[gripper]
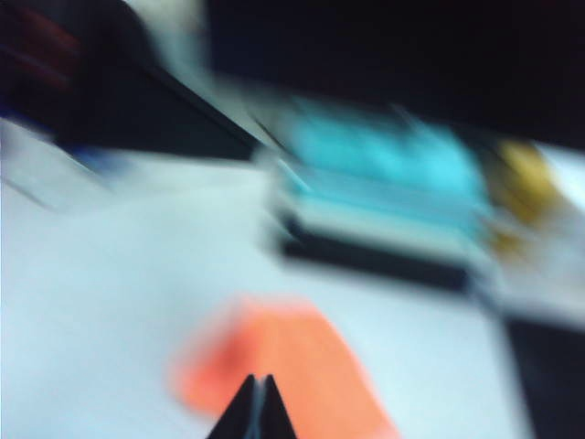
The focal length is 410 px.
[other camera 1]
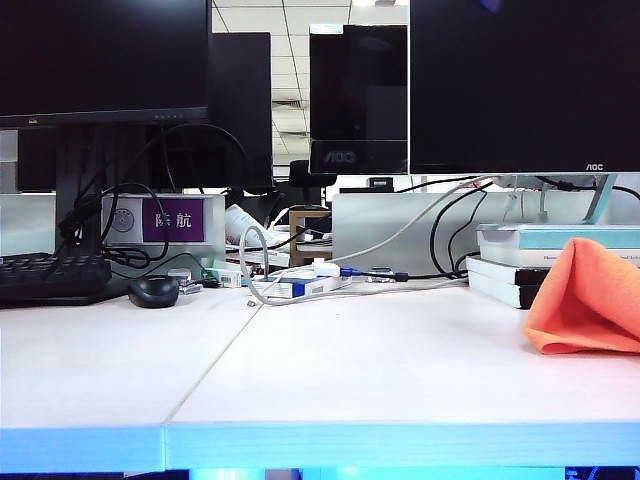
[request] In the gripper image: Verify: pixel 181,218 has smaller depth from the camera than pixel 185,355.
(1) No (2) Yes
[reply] 1
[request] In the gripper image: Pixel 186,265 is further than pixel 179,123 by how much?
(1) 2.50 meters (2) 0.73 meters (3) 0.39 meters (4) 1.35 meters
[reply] 3
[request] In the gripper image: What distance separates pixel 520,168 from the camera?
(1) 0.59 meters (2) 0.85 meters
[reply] 1
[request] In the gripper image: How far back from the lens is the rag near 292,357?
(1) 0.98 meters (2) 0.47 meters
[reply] 2
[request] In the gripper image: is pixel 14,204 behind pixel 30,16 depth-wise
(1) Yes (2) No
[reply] 1
